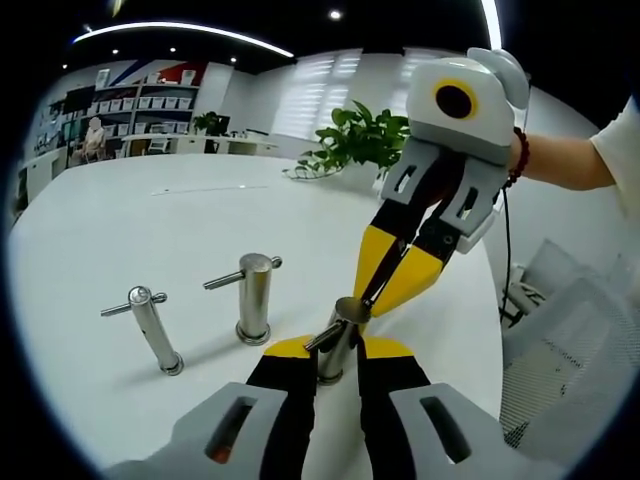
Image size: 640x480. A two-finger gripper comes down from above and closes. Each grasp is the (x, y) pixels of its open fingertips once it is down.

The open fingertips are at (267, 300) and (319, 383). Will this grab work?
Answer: No

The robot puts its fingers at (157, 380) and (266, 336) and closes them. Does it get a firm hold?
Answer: No

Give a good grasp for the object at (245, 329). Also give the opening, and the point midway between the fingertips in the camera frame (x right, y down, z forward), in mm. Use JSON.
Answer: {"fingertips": [[196, 319], [283, 287]], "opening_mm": 67, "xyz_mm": [-57, 37, 120]}

